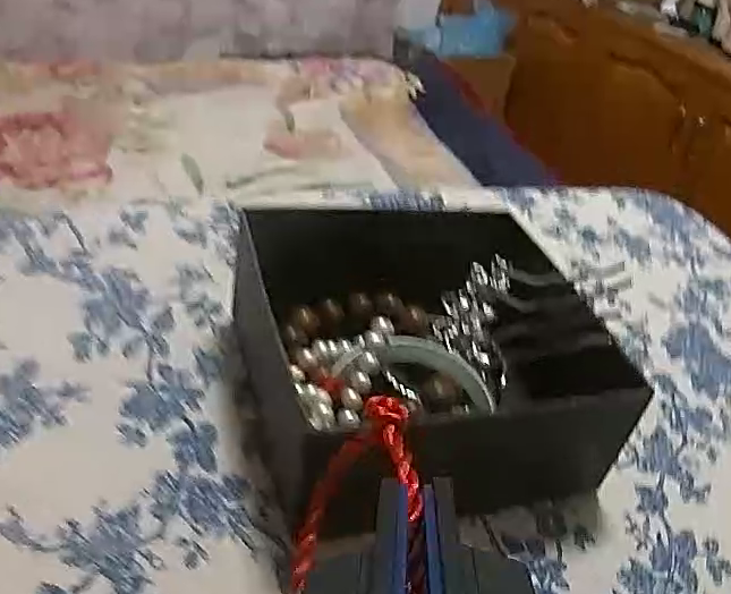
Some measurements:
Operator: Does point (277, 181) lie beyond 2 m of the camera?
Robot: No.
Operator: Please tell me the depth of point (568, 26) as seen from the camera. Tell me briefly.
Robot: Somewhere near 1.774 m.
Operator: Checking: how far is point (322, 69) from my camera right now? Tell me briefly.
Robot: About 1.451 m from the camera.
